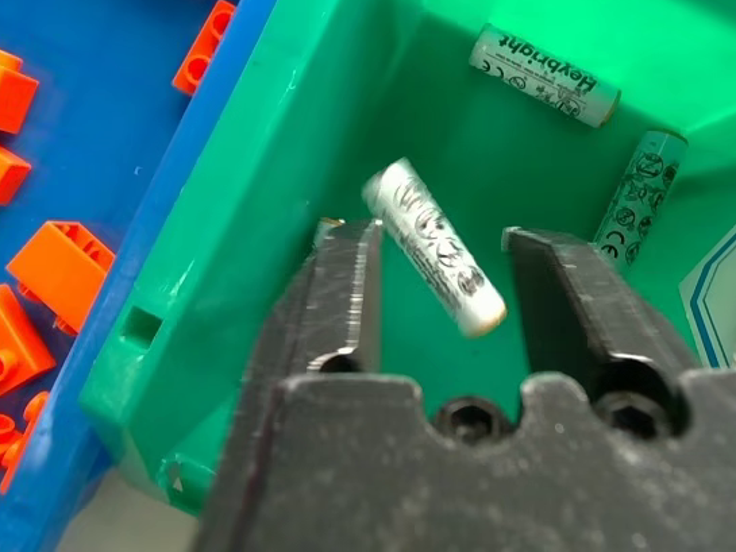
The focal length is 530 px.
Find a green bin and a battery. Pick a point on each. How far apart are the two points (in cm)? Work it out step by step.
Green bin: pixel (428, 122), depth ≈ 18.8 cm
Battery: pixel (434, 246), depth ≈ 13.3 cm
Gap in the image plane ≈ 4.2 cm
Depth gap = 18.8 - 13.3 = 5.5 cm
Distance = sqrt(gap in the image plane^2 + depth gap^2) = sqrt(4.2^2 + 5.5^2) = 6.9 cm
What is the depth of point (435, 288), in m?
0.134
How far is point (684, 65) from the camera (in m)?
0.150
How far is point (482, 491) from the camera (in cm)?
4.5
